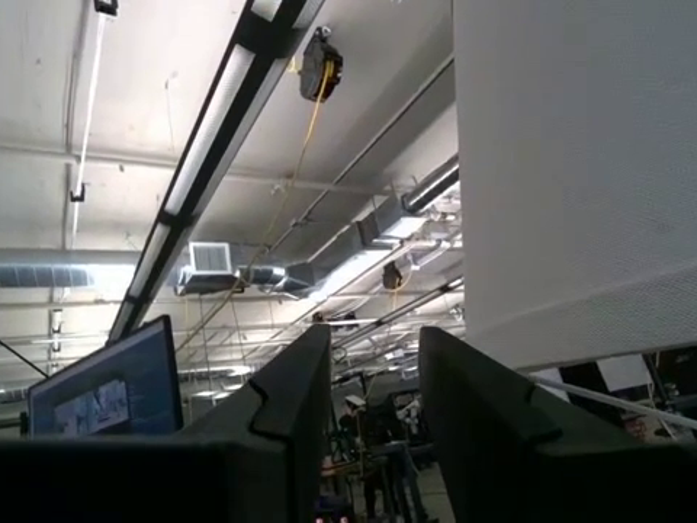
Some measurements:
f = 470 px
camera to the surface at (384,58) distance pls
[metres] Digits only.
2.82

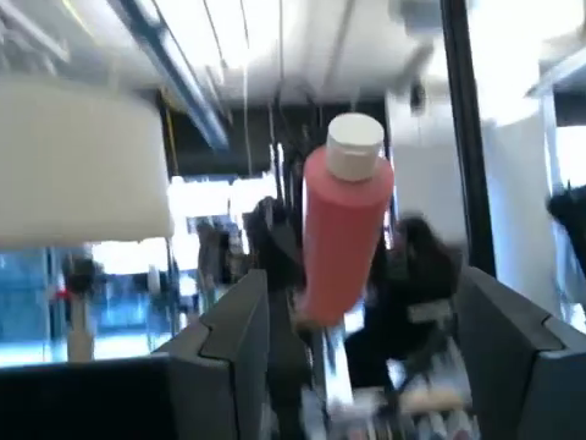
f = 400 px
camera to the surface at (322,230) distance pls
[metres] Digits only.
0.22

